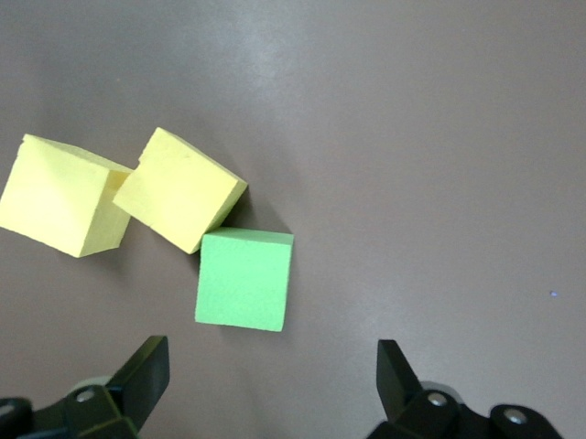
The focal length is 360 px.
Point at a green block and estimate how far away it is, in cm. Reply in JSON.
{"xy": [244, 262], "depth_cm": 23.7}
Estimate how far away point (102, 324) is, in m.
0.30
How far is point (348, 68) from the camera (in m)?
0.29
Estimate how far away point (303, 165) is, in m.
0.29
